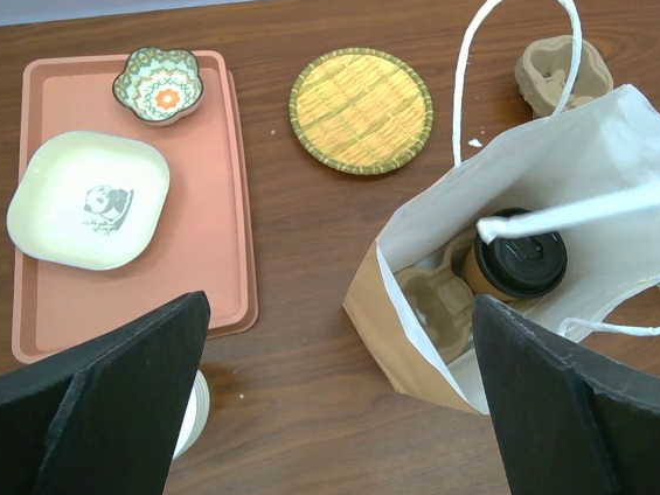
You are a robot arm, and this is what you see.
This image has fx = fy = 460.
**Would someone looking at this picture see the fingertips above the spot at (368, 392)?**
yes

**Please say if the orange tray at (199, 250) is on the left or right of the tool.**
left

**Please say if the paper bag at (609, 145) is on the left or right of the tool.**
right

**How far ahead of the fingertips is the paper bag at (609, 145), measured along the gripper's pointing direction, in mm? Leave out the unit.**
192

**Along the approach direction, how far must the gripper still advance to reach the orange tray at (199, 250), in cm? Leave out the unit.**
23.4

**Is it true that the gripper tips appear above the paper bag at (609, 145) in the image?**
no

